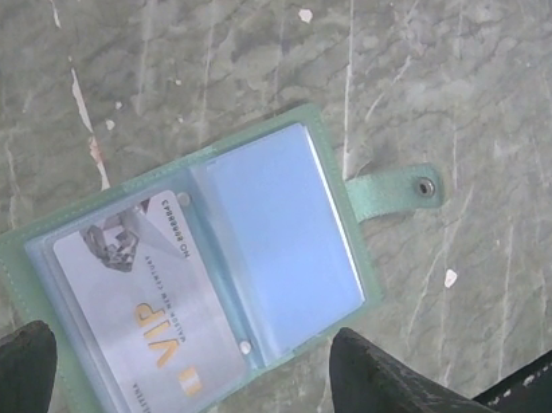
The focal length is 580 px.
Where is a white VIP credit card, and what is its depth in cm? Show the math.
Location: (130, 263)
Edge pixels: (95, 341), (214, 291)
Size in pixels = sqrt((214 - 95)^2 + (341 - 291)^2) = 129 px
Physical size ≈ 5.3 cm
Depth = focal length * physical size / size in pixels = 580 * 5.3 / 129 = 23.8 cm
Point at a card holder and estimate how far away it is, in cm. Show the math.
Location: (194, 272)
Edge pixels: (150, 172), (243, 385)
Size in pixels = sqrt((243 - 150)^2 + (385 - 172)^2) = 232 px
Physical size ≈ 10.0 cm
Depth = focal length * physical size / size in pixels = 580 * 10.0 / 232 = 25.0 cm
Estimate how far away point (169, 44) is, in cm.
24.4
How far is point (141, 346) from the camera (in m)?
0.23
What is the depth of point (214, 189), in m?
0.24
